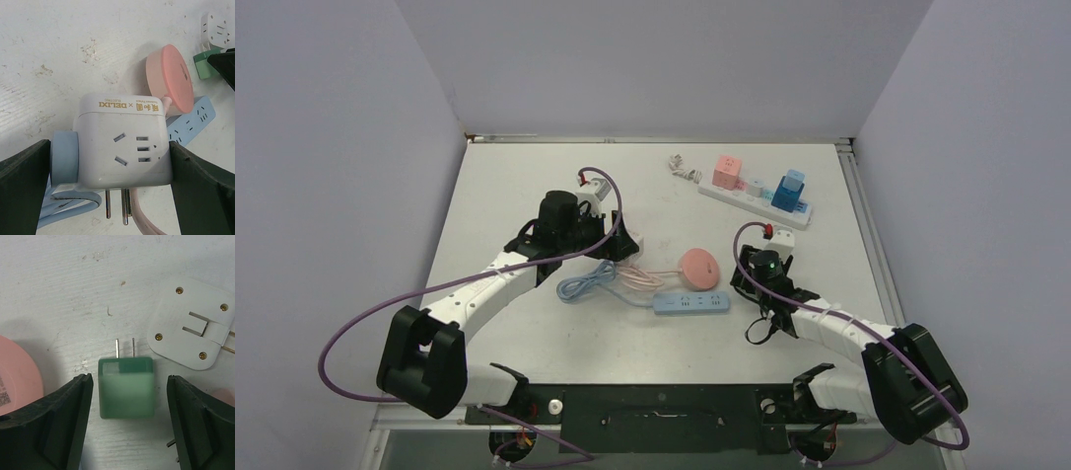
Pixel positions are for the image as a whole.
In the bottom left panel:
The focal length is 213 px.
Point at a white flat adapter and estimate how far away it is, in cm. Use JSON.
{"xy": [194, 328], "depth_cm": 16.1}
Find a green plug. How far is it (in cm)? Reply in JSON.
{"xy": [125, 389], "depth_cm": 15.3}
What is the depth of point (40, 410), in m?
0.081
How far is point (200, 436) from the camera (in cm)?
7.8
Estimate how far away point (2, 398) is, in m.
0.159
